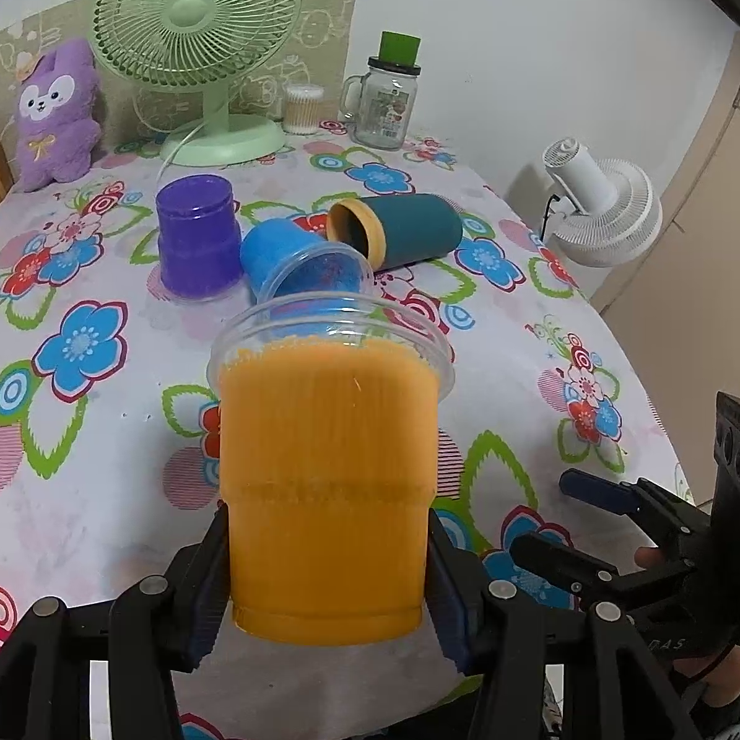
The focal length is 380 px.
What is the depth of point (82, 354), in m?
0.237
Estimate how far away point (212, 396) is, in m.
0.232
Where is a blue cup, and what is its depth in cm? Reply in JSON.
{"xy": [286, 259], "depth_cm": 19.8}
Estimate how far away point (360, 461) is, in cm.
8.1
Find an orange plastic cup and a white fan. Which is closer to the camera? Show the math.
Orange plastic cup: at (330, 391), depth ≈ 8.3 cm
White fan: at (616, 220), depth ≈ 49.7 cm
Depths: 8.3 < 49.7
Closer: orange plastic cup
